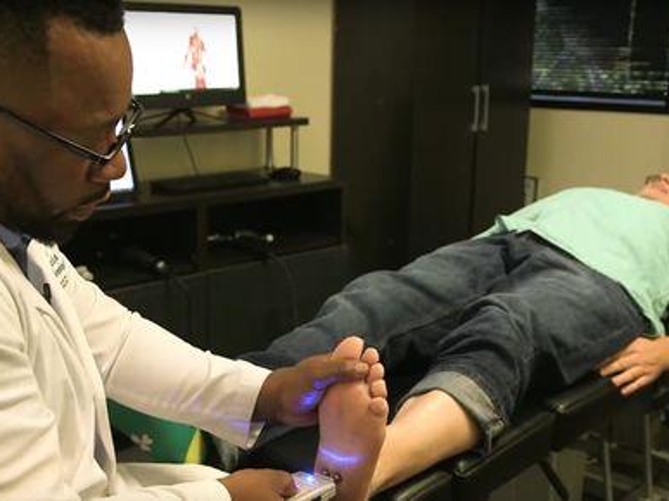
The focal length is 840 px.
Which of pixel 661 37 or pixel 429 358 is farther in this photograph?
pixel 661 37

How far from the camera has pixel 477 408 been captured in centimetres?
138

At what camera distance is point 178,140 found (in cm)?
289

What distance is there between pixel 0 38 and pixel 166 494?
1.57 ft

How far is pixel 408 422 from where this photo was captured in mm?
1343

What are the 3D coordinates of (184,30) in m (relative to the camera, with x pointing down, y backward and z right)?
(-0.68, -2.59, -0.47)

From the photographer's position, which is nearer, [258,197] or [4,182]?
[4,182]

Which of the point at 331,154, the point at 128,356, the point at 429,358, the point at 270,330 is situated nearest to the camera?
the point at 128,356

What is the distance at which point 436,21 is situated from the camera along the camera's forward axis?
10.4 feet

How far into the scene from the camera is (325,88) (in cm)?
329

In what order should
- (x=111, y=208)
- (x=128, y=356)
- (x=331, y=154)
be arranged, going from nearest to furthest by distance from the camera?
1. (x=128, y=356)
2. (x=111, y=208)
3. (x=331, y=154)

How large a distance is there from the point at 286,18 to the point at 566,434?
6.81ft

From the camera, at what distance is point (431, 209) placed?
3.38 metres

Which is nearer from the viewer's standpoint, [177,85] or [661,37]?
[177,85]

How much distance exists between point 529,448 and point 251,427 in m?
0.55

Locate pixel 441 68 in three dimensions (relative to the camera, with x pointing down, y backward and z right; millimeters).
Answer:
(-704, -3232, 413)

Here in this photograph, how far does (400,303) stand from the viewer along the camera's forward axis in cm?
175

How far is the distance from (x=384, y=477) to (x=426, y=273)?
69 centimetres

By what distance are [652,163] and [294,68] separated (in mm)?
1611

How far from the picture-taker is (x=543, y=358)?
5.25 feet

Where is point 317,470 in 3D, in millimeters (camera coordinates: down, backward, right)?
(308, -1169, -24)

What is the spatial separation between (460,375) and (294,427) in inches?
12.9

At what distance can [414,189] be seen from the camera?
3.31 metres
